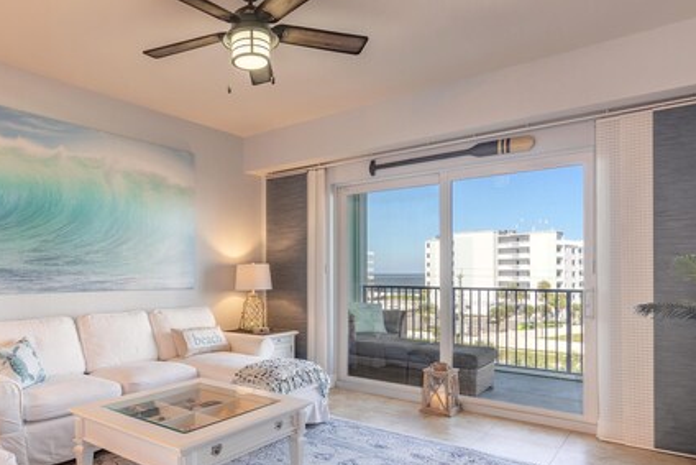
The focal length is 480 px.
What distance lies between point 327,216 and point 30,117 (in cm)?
269

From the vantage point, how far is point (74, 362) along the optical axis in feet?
10.2

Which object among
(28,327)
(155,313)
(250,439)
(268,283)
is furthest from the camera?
(268,283)

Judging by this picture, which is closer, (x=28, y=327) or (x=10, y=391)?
(x=10, y=391)

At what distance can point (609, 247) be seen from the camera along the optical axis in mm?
3495

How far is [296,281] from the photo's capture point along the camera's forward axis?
16.2 feet

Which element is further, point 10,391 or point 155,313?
point 155,313

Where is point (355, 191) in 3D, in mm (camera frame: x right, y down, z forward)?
(46, -391, 4829)

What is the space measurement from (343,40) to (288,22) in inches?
26.3

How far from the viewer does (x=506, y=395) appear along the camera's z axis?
4014 mm

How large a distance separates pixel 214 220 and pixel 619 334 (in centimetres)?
345

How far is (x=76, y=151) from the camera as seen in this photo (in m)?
3.50

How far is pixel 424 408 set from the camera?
13.0ft

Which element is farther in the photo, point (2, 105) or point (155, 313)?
point (155, 313)

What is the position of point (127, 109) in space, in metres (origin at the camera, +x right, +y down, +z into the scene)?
(-1.87, -1.04, 3.92)

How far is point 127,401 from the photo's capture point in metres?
2.33

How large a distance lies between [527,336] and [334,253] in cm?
189

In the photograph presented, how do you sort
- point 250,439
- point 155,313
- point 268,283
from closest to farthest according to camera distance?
point 250,439 < point 155,313 < point 268,283

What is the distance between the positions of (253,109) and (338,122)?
2.56 ft

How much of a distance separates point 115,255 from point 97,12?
1.88 metres

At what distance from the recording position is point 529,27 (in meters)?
3.09

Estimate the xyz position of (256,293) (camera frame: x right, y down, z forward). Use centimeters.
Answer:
(-99, 66, 504)

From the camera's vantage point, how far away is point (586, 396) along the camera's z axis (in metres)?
3.60
